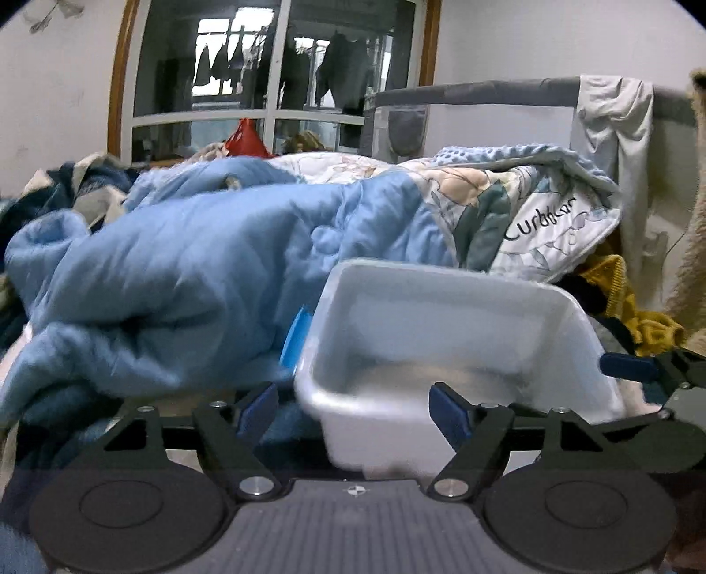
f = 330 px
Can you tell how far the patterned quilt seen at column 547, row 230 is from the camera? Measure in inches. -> ~16.4 in
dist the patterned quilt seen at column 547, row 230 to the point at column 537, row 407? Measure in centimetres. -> ~25.6 cm
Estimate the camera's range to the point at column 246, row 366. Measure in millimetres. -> ~342 mm
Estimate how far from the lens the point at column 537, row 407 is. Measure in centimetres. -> ~34.7 cm
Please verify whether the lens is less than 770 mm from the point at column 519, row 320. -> yep
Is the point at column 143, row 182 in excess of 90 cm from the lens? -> nope
